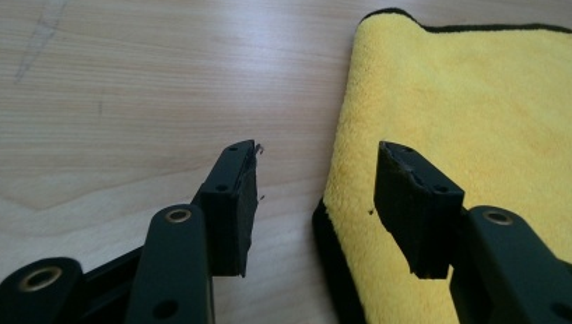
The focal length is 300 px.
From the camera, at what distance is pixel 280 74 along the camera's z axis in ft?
0.60

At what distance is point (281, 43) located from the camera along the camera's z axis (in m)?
0.20

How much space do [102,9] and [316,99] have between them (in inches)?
5.40

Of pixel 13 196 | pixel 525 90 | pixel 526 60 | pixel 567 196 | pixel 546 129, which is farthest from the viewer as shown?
pixel 526 60

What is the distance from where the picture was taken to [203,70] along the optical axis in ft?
0.55

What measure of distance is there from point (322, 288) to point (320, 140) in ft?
0.24

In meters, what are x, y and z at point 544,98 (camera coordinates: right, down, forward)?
(0.209, -0.051, 0.242)

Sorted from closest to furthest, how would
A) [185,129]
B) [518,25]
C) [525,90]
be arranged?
[185,129]
[525,90]
[518,25]

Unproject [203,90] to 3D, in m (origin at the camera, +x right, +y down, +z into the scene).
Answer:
(-0.044, -0.038, 0.161)

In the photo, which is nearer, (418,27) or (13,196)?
(13,196)

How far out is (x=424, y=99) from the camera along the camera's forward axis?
201 millimetres

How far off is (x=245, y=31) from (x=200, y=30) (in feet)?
0.09

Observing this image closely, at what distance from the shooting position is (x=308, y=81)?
184 millimetres

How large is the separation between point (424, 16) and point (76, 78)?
0.28 metres

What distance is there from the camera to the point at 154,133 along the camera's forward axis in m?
0.14

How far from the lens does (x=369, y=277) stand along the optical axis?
0.347 ft

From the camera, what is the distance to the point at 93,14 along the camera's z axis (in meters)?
0.17

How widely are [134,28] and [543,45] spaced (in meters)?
0.37

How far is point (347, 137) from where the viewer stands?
156mm

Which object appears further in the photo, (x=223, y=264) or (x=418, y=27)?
(x=418, y=27)

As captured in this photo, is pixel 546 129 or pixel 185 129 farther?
pixel 546 129

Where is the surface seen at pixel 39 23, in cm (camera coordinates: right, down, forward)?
(-13.0, -7.4, 16.0)

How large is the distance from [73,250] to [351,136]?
0.13m
